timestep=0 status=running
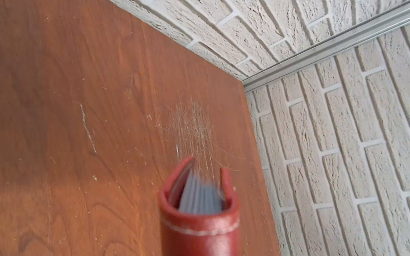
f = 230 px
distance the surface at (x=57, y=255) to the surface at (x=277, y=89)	63.9 cm
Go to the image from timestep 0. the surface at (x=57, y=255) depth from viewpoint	19.0 cm
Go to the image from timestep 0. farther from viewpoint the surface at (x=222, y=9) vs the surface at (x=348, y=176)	The surface at (x=348, y=176)
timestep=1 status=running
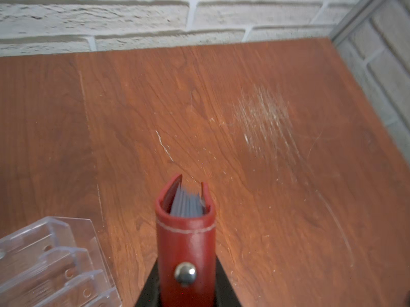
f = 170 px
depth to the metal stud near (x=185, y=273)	5.1 cm
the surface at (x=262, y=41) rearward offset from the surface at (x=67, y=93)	17.1 cm
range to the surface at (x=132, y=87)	28.1 cm
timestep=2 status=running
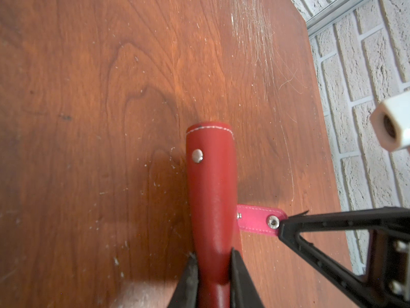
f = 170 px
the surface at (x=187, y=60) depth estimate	16.5 cm
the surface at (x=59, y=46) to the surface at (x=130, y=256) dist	12.0 cm
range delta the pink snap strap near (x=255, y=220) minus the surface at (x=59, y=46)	3.2 cm
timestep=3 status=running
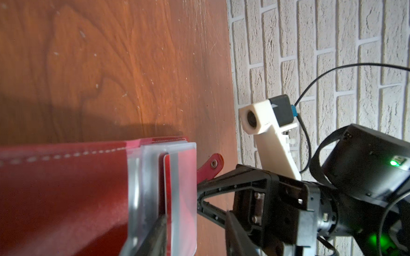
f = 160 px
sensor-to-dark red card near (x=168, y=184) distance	9.5 cm
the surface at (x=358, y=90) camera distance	46.0 cm
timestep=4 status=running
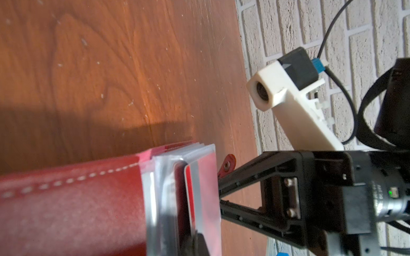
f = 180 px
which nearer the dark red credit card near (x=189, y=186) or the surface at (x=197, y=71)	The dark red credit card near (x=189, y=186)
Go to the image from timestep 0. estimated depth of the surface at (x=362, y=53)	57.4 cm
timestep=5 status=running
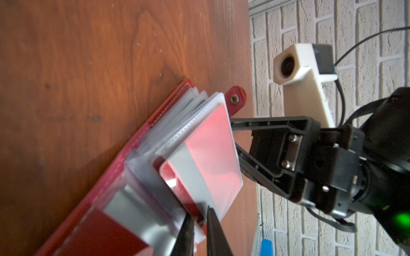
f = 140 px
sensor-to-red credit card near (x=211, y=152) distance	8.9 cm
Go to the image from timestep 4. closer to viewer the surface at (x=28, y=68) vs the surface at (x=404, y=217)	The surface at (x=28, y=68)
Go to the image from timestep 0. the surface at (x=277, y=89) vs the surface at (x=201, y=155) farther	The surface at (x=277, y=89)
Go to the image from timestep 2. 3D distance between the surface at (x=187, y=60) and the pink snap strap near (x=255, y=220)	14.7 cm
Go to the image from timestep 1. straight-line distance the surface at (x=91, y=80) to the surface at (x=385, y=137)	60.0 cm
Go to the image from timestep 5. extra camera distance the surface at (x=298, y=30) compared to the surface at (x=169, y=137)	40.6 cm
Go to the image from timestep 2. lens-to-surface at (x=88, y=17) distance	11.8 cm
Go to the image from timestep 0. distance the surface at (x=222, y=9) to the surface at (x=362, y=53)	39.0 cm
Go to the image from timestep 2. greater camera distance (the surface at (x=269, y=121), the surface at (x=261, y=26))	The surface at (x=261, y=26)
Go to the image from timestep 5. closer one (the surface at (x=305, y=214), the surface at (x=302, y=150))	The surface at (x=302, y=150)
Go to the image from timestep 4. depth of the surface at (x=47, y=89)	6.4 cm
